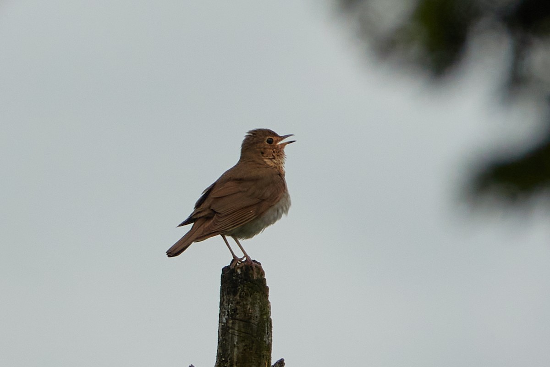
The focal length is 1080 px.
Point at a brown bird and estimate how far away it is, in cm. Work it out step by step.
Position in the image: (242, 196)
Edge pixels: (171, 256), (291, 134)
Span in pixels = sqrt((291 - 171)**2 + (256 - 134)**2) = 171 px
True span ~ 16.5 cm
Depth = focal length * true span / span in pixels = 1080 * 16.5 / 171 = 104.2 cm
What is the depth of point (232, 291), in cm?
72.9
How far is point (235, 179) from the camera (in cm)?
106.3
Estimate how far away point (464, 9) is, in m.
0.454
